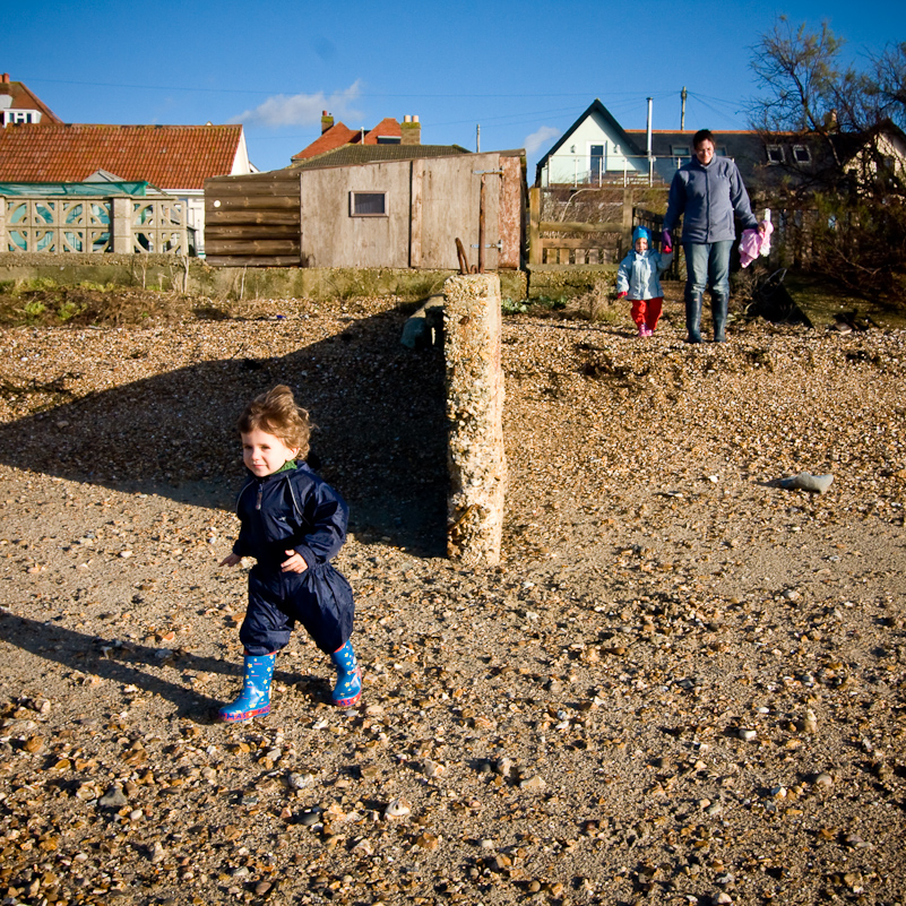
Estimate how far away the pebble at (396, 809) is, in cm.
268.8
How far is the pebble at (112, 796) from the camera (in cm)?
272.5
